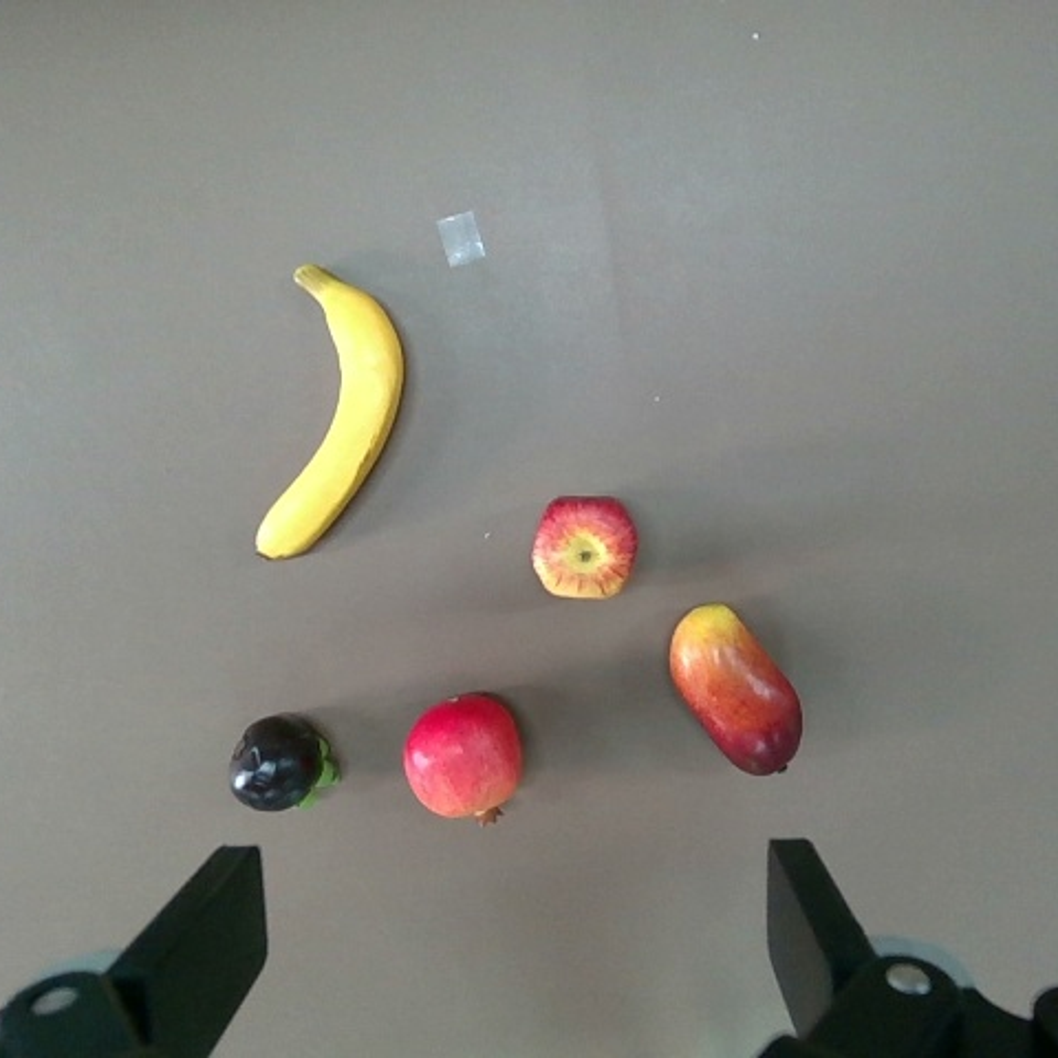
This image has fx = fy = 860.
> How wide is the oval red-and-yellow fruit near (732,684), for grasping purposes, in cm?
6.0 cm
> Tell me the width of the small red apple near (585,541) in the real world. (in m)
0.061 m
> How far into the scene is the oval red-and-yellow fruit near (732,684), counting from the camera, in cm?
54.1 cm
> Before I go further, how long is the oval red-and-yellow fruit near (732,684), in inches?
4.5 in
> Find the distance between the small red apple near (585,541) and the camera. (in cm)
51.6 cm
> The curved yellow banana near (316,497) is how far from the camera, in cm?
53.9 cm
